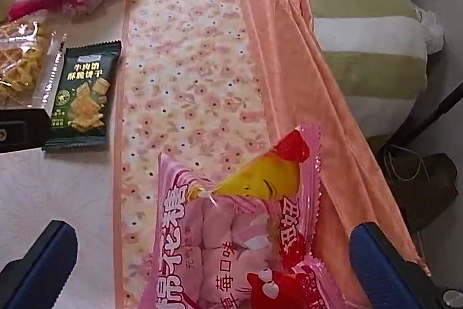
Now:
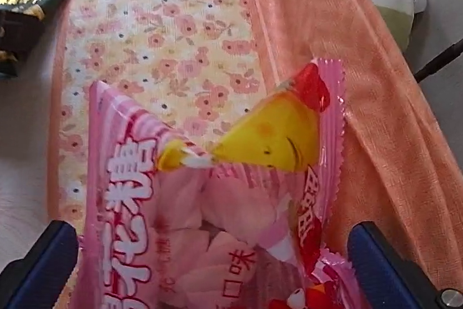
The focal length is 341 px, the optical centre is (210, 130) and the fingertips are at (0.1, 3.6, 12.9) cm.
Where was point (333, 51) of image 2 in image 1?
[309, 122]
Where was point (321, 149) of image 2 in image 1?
[301, 186]
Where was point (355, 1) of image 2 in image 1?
[323, 84]
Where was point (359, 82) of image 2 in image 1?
[324, 143]
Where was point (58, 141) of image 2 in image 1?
[120, 189]
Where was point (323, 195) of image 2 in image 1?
[305, 218]
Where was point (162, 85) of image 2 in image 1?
[196, 148]
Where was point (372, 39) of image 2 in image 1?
[333, 113]
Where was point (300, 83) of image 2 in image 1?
[285, 143]
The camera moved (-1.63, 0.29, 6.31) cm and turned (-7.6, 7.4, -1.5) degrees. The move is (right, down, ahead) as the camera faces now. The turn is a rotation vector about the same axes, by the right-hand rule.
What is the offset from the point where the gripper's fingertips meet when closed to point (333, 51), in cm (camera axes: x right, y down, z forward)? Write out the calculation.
Same point in image 1: (309, 122)
Lens distortion: noticeable, but triangulation still works here
With the camera's turn undone = (309, 122) rotated by (7.6, -7.4, 1.5) degrees = (264, 79)
Parallax in x = 264 - 333 = -69 px
Pixels from centre = 264 - 210 = 54 px
Depth = (focal length · move right - pixels from centre · move ahead) / parallax = (341 · (-1.63) - 54 · 6.31) / (-69) = (-555.83 - 340.74) / (-69) = -896.57 / (-69) = 13.0 cm
Right of the camera ≈ 5.0 cm
Down from the camera ≈ -3.2 cm
Offset = (right, down, depth) - fingertips = (5.0, -3.2, 13.0) - (0.1, 3.6, 12.9) = (4.9, -6.8, 0.1) cm
If I closed now, would that point be between the fingertips? no
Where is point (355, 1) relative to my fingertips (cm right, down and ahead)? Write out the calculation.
Same point in image 1: (323, 84)
Lens distortion: too large to triangulate
Depth by eye ≈ 11.8 cm
Right of the camera ≈ 5.7 cm
Down from the camera ≈ -5.1 cm
Offset = (right, down, depth) - fingertips = (5.7, -5.1, 11.8) - (0.1, 3.6, 12.9) = (5.6, -8.7, -1.1) cm
If I closed now, would that point be between the fingertips? no
